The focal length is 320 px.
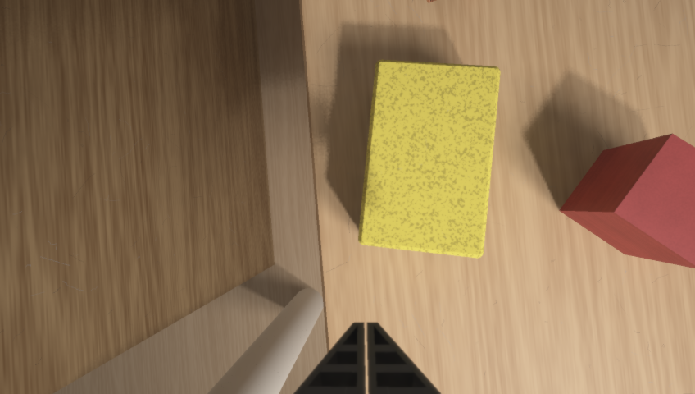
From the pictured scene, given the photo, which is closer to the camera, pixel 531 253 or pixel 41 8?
pixel 531 253

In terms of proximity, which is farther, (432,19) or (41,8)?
(41,8)

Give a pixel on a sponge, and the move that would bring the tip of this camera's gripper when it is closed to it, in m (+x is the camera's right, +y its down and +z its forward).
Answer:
(429,157), offset (0.035, -0.073, 0.040)

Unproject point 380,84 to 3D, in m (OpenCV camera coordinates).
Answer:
(0.017, -0.059, 0.164)

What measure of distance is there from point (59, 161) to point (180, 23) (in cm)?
36.8

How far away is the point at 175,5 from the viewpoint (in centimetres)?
56.1

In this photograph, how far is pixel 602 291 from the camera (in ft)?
0.611

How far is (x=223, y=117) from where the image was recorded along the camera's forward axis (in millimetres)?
706

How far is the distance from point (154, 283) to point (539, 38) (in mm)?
518

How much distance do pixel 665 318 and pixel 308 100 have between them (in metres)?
0.249

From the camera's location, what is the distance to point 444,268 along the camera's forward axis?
0.195m

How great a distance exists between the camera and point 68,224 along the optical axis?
0.332m

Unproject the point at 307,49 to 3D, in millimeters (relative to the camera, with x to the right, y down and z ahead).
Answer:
(-26, -96, 207)

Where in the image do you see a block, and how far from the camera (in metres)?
[641,199], 0.145 metres

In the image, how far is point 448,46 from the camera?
0.198 meters

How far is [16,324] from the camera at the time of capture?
27.8 cm

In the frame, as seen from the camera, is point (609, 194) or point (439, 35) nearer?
point (609, 194)

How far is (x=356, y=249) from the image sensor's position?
20.0 centimetres

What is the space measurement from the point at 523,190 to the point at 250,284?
2.997 ft
